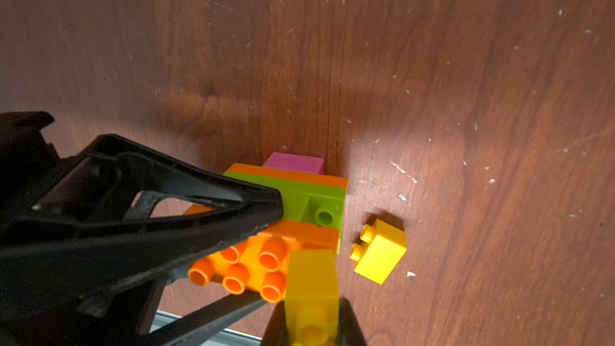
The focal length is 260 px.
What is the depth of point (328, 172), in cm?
15.4
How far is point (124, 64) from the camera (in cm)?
15.4
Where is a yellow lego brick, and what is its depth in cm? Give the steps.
Pixel: (381, 251)
Endpoints: (362, 275), (392, 226)
Size in pixels = sqrt((392 - 362)^2 + (275 - 226)^2) = 57 px
Real size: about 3.4 cm
Depth = focal length * real size / size in pixels = 260 * 3.4 / 57 = 15.5 cm
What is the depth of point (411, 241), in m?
0.163
